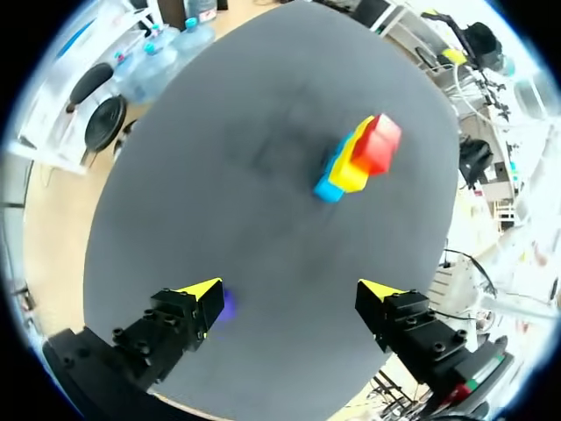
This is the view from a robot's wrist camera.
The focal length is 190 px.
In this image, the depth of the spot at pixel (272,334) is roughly 242 mm.
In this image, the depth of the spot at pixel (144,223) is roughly 205 mm.
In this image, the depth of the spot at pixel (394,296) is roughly 75 mm.
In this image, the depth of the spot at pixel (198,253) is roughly 224 mm.
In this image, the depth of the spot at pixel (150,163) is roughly 208 mm.
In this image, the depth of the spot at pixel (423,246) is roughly 311 mm.
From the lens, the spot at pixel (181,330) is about 54 mm away.
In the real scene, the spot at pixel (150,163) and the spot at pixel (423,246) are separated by 521 mm, point to point.
